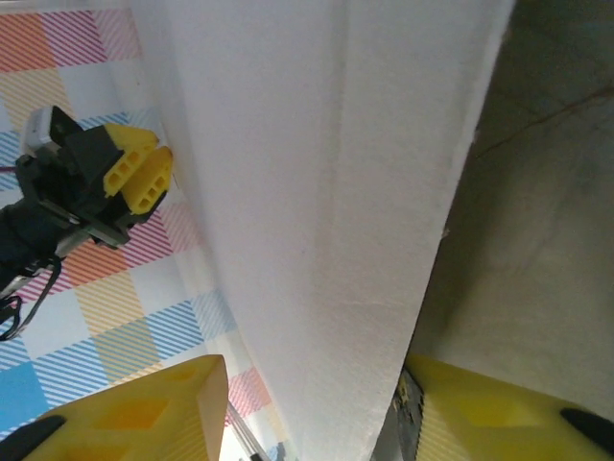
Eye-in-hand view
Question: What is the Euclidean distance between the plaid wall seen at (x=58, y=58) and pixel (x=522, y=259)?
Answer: 75.1 cm

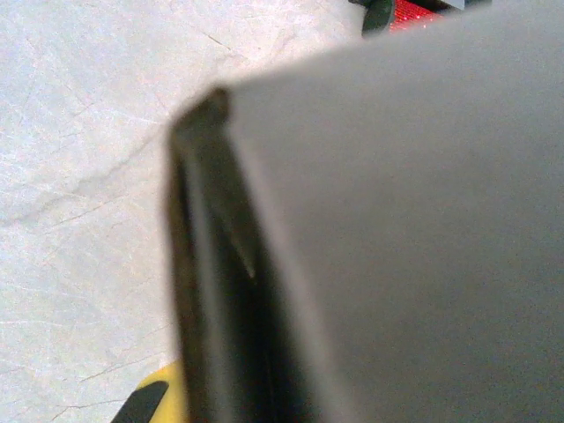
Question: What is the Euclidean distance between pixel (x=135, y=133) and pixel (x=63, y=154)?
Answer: 4.3 cm

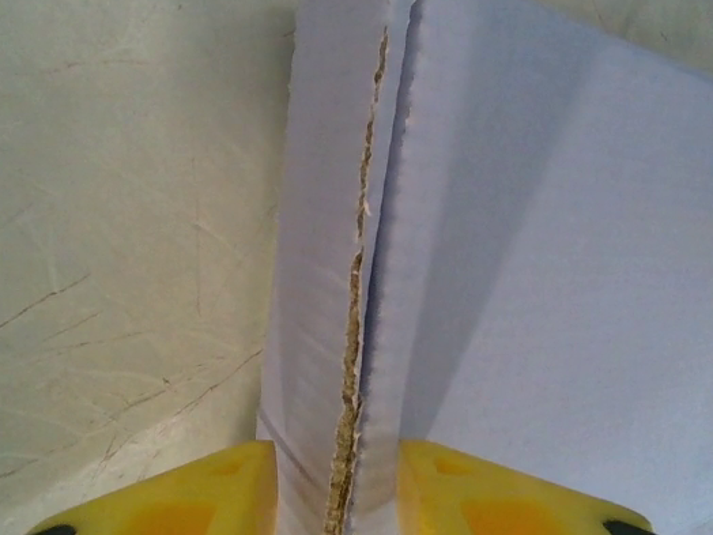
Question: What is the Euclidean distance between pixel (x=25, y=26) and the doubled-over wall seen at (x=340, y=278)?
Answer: 6.0 cm

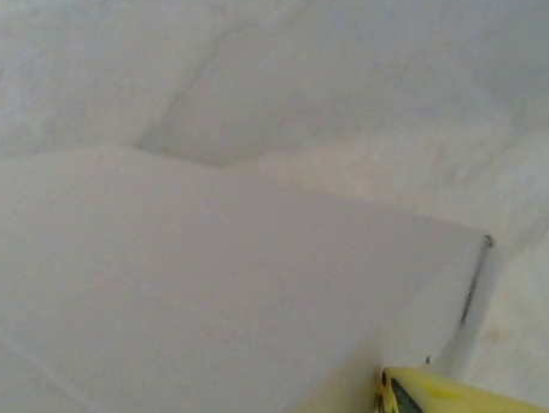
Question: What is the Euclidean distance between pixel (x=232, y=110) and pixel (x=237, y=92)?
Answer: 1.0 cm

